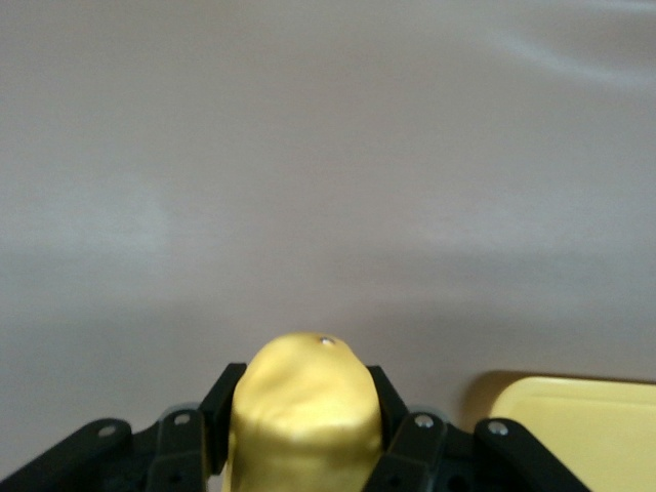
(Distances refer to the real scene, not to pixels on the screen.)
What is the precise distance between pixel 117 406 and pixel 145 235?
5.60 inches

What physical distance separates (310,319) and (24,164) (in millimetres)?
267

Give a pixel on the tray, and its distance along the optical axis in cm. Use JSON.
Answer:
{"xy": [588, 431], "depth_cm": 34.5}

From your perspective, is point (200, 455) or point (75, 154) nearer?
point (200, 455)

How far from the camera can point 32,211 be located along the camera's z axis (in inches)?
12.71

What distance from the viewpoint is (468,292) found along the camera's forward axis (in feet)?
1.10

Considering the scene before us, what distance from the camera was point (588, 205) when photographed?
343 millimetres

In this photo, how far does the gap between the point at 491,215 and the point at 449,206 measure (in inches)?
1.48

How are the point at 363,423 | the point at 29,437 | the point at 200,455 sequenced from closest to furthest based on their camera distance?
the point at 200,455
the point at 363,423
the point at 29,437

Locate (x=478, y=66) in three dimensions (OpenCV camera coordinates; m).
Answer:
(0.127, -0.159, 0.340)

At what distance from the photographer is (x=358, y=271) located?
1.094 feet

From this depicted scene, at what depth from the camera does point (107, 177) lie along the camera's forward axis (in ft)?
1.07

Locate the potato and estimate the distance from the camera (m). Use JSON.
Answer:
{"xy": [300, 405], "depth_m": 0.120}

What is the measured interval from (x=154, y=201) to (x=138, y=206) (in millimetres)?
13

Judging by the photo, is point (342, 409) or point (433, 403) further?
point (433, 403)

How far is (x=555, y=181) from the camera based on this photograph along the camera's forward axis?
13.47 inches

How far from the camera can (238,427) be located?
12.3 centimetres

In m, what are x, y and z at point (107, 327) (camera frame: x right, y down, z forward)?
(-0.184, 0.063, 0.324)

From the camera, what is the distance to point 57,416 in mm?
321
